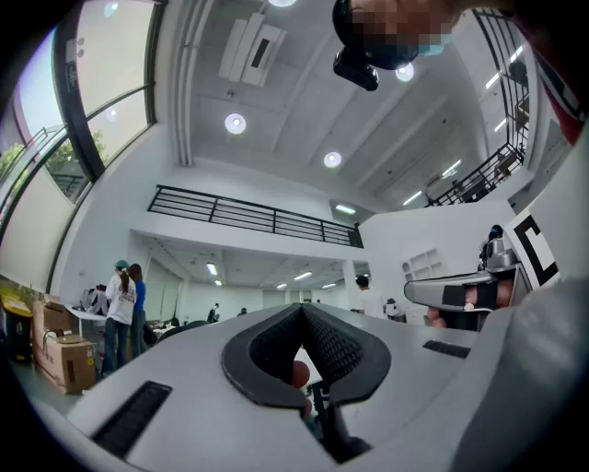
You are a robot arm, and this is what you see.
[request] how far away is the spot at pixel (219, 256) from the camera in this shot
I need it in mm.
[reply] about 3289 mm
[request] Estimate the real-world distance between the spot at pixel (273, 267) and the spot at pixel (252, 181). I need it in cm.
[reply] about 284.1 cm
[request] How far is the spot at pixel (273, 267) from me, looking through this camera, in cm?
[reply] about 455.3 cm
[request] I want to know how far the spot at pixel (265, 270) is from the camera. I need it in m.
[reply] about 4.751 m
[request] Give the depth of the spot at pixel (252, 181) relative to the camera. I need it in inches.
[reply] about 152.8 in
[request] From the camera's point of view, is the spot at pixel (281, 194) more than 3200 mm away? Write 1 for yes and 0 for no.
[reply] 1
